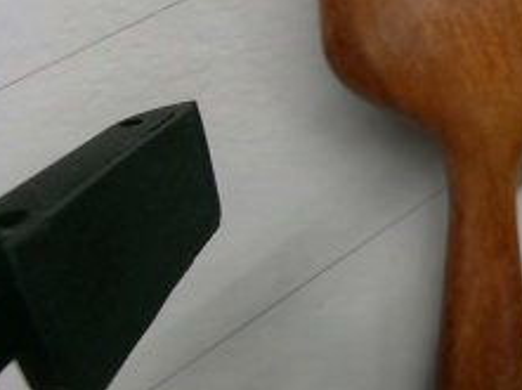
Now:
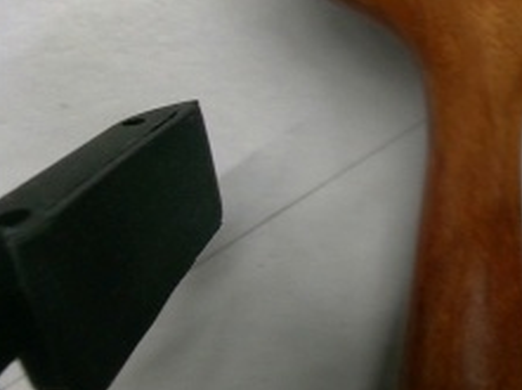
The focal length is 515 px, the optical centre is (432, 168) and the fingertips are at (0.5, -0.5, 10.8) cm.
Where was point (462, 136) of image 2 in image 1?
[474, 196]
